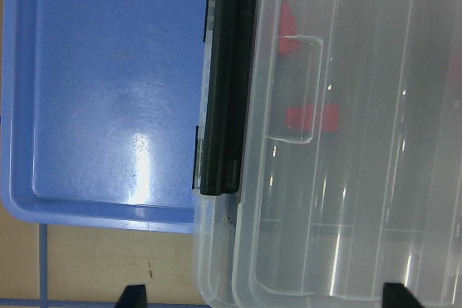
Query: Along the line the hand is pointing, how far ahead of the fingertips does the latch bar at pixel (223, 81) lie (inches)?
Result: 5.9 inches.
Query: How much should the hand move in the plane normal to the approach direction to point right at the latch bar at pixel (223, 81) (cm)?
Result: It's 2.4 centimetres left and 9.5 centimetres up in the gripper's frame.
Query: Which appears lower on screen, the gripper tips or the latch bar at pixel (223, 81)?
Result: The gripper tips are lower in the camera image.
